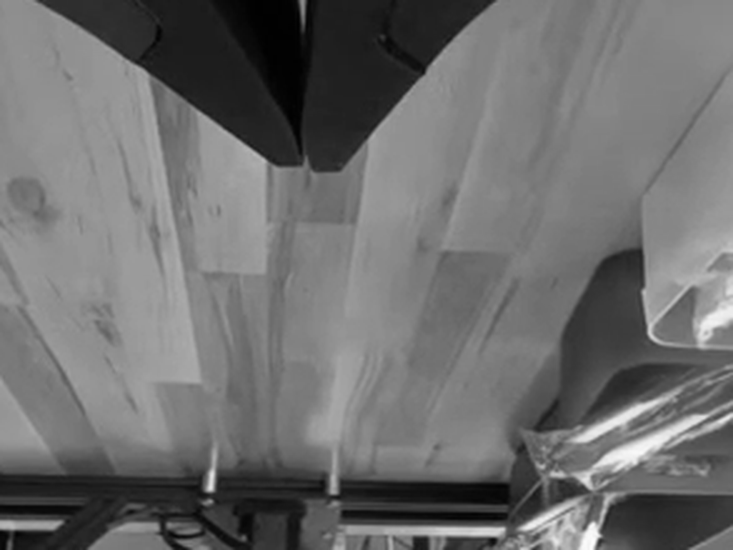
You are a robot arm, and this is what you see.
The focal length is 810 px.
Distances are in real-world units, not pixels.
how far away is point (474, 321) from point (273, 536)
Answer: Approx. 33.5 centimetres
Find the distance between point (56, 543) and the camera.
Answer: Approx. 69.3 centimetres
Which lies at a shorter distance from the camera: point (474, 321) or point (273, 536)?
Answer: Point (474, 321)
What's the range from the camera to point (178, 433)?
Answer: Approx. 62.7 centimetres
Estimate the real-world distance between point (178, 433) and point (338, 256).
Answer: Approx. 27.8 centimetres
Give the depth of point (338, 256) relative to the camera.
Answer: Approx. 41.9 centimetres
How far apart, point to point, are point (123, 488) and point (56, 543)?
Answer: Approx. 6.9 centimetres
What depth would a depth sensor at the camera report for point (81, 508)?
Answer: Approx. 71.2 centimetres
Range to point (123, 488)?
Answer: Approx. 71.0 centimetres
